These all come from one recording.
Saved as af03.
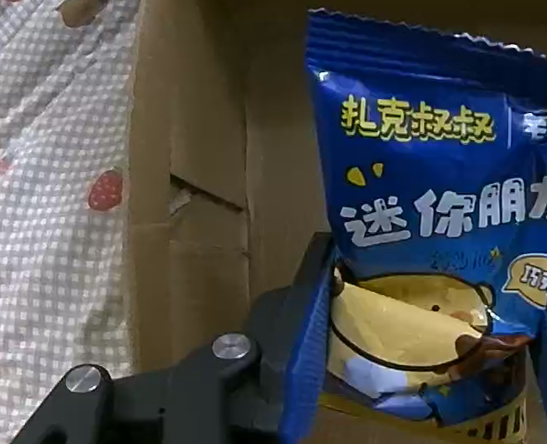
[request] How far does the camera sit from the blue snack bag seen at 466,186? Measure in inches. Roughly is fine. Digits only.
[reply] 3
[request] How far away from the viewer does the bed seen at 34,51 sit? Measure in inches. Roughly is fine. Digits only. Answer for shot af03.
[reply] 12
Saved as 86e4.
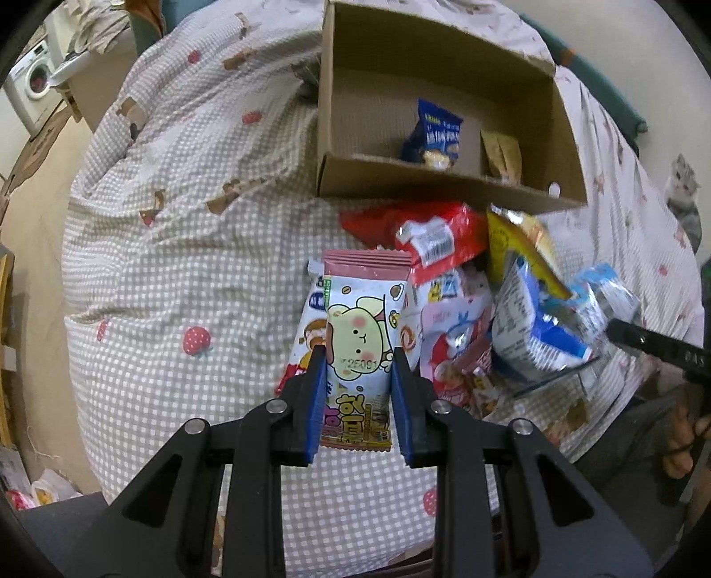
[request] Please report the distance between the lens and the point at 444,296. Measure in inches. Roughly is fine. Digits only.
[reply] 7
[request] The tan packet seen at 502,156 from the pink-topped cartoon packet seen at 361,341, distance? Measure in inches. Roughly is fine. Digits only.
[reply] 12
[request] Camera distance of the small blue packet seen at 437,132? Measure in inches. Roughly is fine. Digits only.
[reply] 9
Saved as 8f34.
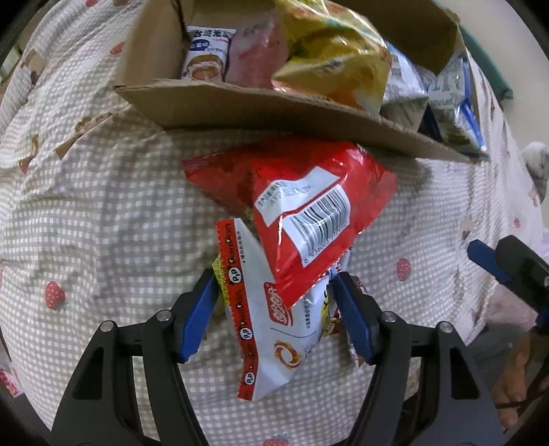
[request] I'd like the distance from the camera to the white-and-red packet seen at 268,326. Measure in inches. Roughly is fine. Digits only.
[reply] 4
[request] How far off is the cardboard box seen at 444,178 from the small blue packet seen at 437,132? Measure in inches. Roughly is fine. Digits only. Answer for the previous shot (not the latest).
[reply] 4
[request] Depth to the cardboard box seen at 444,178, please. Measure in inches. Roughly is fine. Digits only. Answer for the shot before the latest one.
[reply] 7
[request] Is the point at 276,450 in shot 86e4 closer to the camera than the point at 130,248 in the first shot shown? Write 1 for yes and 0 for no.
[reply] 1
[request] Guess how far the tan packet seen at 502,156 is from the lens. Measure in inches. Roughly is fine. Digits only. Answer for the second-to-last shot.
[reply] 11
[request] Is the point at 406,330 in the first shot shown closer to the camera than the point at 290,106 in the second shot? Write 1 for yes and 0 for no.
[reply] 1
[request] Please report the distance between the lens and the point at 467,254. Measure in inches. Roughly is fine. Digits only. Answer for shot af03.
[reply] 4
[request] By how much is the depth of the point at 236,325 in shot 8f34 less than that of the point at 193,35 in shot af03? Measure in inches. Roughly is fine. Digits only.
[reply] 3
